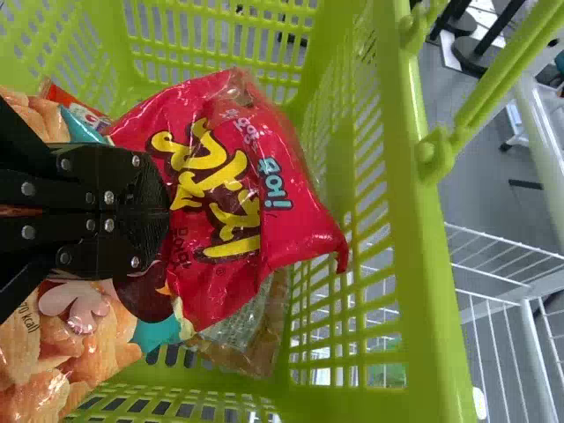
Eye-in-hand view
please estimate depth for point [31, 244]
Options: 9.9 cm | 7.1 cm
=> 9.9 cm
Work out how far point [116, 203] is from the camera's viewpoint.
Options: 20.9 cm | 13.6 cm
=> 13.6 cm
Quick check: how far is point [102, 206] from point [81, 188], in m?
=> 0.012 m
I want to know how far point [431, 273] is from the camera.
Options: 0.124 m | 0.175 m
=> 0.124 m
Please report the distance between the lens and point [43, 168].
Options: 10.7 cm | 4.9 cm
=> 10.7 cm
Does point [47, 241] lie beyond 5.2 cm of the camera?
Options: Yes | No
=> Yes
